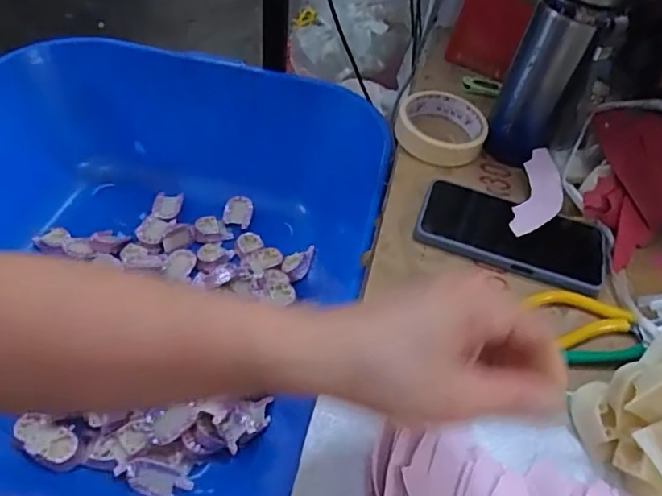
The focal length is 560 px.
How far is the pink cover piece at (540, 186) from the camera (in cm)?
52.9
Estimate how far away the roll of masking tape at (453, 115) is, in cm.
59.1
